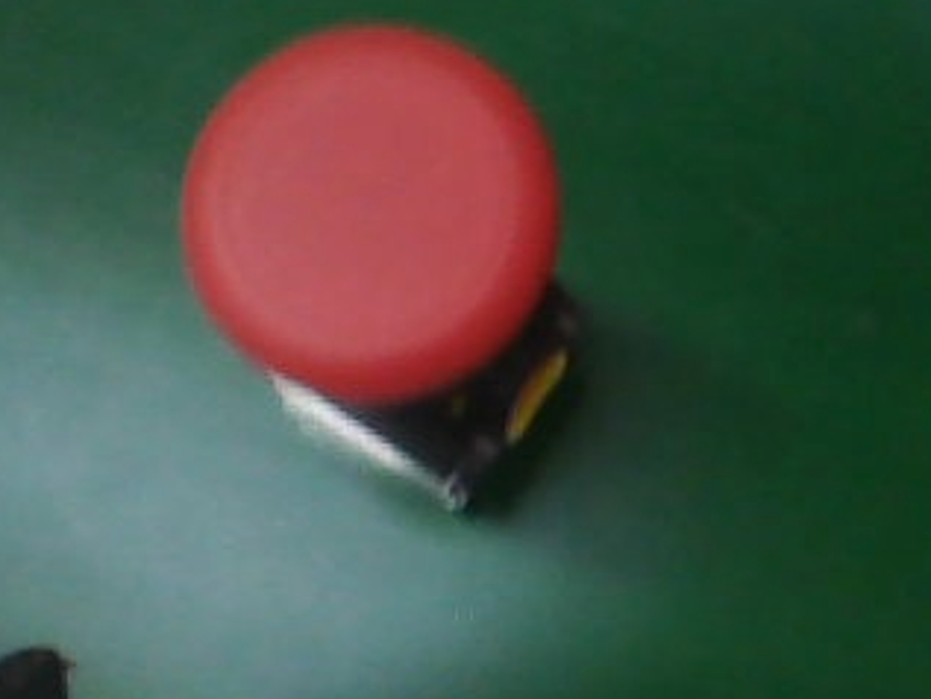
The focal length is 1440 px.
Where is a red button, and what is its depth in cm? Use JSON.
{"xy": [374, 186], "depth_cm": 14.0}
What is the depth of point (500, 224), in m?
0.139
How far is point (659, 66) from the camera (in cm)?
22.9
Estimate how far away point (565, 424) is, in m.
0.216
